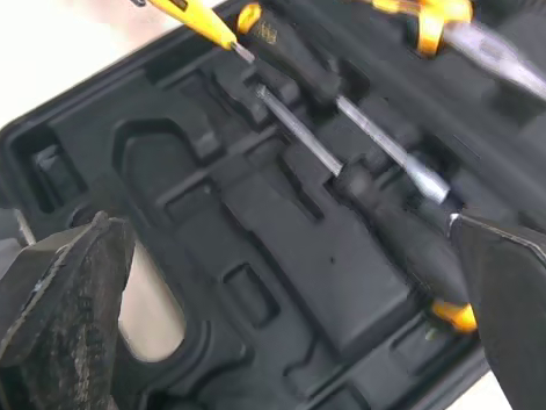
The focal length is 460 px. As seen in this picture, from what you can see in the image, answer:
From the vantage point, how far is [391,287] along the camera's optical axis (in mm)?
184

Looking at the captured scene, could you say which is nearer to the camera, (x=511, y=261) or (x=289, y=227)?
(x=511, y=261)

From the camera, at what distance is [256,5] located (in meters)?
0.257

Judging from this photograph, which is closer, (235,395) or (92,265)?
(92,265)

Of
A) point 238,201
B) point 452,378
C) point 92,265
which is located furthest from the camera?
point 238,201

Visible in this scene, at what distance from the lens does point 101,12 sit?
28.3 cm

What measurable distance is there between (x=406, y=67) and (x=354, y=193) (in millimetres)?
73

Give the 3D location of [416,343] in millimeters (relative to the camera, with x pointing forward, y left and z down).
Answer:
(184, -58, 55)

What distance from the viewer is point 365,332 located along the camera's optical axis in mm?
179

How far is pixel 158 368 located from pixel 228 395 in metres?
0.029

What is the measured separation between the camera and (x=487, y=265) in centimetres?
8.6

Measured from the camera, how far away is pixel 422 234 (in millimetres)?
188

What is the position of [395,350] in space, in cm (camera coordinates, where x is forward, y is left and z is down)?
(18.3, -4.9, 5.8)

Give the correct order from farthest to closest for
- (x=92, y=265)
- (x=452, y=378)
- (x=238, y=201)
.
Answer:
(x=238, y=201) → (x=452, y=378) → (x=92, y=265)

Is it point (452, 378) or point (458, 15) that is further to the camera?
point (458, 15)

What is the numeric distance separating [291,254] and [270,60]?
0.364 ft

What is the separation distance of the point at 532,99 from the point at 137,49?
0.201m

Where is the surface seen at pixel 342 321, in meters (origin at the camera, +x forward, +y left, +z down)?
(0.180, -0.027, 0.046)

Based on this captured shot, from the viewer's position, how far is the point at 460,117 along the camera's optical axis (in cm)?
20.9

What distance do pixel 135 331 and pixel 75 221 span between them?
0.057 m

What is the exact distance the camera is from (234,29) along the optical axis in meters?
0.261

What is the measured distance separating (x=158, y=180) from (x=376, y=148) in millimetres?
108

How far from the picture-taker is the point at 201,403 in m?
0.175
